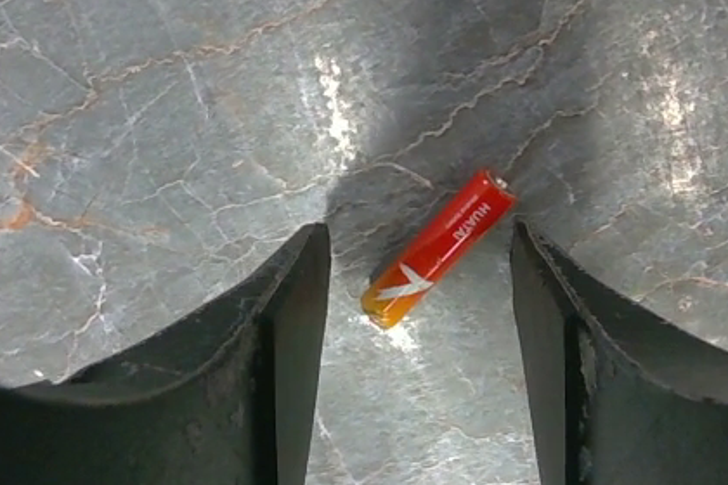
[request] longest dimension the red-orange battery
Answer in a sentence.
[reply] I'd guess 0.04 m.
